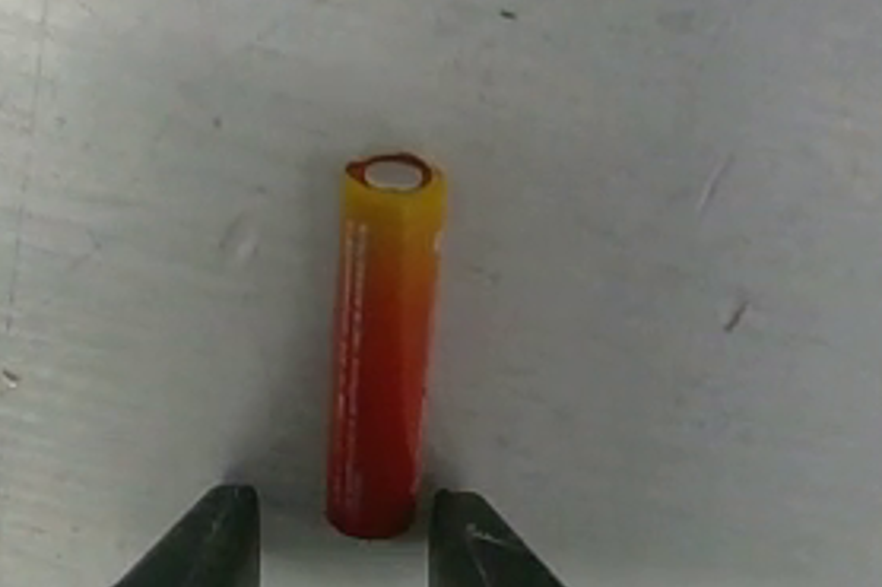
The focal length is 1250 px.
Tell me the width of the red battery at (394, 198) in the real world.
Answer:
0.4 in
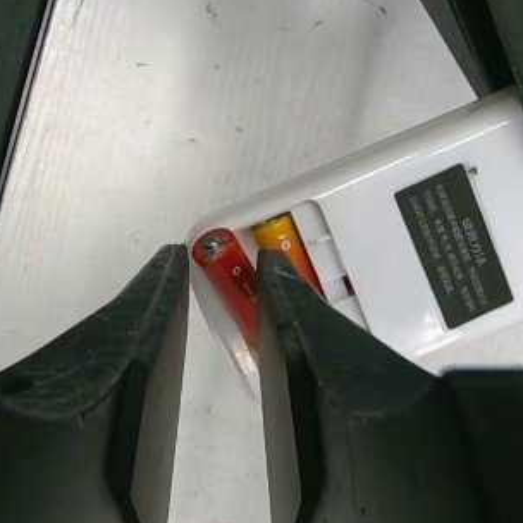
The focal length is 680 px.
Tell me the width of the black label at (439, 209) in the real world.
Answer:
0.7 in
